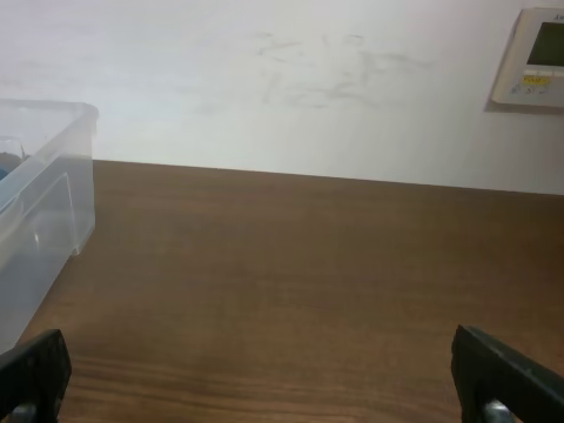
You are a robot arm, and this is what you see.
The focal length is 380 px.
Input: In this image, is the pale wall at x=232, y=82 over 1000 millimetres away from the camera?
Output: no
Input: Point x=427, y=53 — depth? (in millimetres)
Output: 542 millimetres
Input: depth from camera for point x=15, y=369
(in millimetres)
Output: 71 millimetres
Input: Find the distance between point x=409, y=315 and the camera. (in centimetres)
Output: 37 centimetres
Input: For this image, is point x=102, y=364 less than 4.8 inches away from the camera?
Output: no
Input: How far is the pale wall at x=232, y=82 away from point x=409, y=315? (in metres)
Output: 0.39 metres
